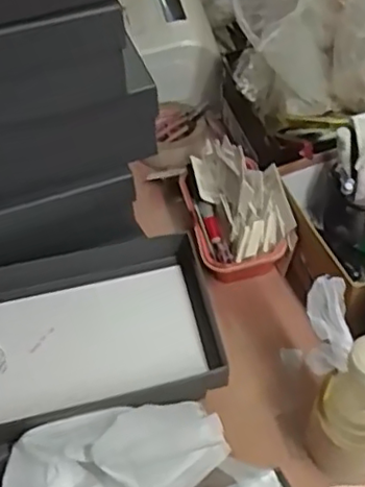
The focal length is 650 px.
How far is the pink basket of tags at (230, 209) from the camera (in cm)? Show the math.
Endpoints: (218, 138), (258, 275)
True size ≈ 17.3 cm
Size in pixels = √((258 - 218)² + (275 - 138)²) = 143 px
Distance = focal length × true size / size in pixels = 650 × 17.3 / 143 = 78.6 cm
